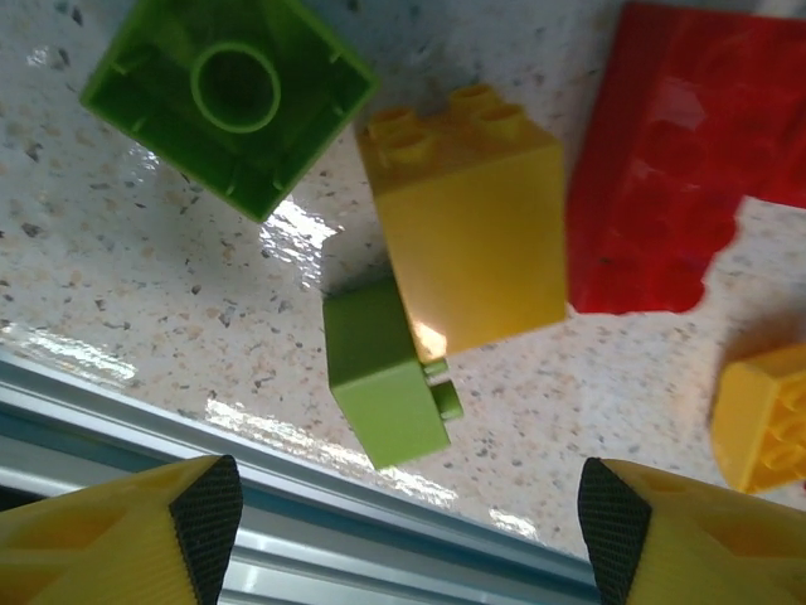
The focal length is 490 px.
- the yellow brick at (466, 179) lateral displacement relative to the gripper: 0.9 centimetres right
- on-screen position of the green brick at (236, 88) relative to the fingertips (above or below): above
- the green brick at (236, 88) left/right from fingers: 3.1 centimetres left
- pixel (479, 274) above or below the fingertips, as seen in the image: above
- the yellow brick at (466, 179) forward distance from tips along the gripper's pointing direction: 1.1 centimetres
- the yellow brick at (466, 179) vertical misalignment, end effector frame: 5.5 centimetres up
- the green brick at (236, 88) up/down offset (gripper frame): 6.7 centimetres up
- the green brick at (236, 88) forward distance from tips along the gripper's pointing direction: 2.5 centimetres
